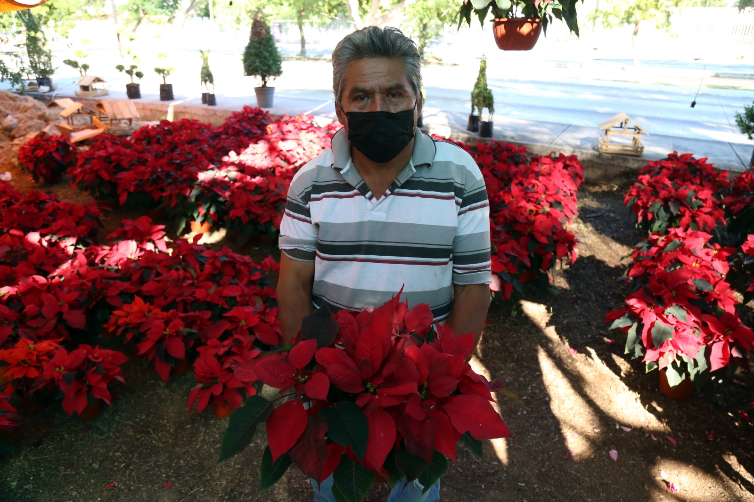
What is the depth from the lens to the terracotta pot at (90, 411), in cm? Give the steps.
Opposite edges: (79, 416), (102, 404)
Real size across the line of sight ≈ 13.9 cm
Apparent size = √((102 − 79)² + (416 − 404)²) = 26 px
Focal length ≈ 490 px
Depth = focal length × real size ÷ apparent size = 490 × 13.9 ÷ 26 = 262.0 cm
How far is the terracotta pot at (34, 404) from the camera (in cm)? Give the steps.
Opposite edges: (19, 404), (46, 404)
Real size across the line of sight ≈ 14.4 cm
Apparent size = 46 − 19 = 27 px
Depth = focal length × real size ÷ apparent size = 490 × 14.4 ÷ 27 = 261.3 cm
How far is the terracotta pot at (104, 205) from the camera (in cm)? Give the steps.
Opposite edges: (96, 205), (119, 205)
Real size across the line of sight ≈ 24.0 cm
Apparent size = 119 − 96 = 23 px
Depth = focal length × real size ÷ apparent size = 490 × 24.0 ÷ 23 = 511.3 cm
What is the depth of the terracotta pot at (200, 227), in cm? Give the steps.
Opposite edges: (190, 225), (211, 226)
Real size across the line of sight ≈ 21.0 cm
Apparent size = √((211 − 190)² + (226 − 225)²) = 21 px
Depth = focal length × real size ÷ apparent size = 490 × 21.0 ÷ 21 = 490.0 cm
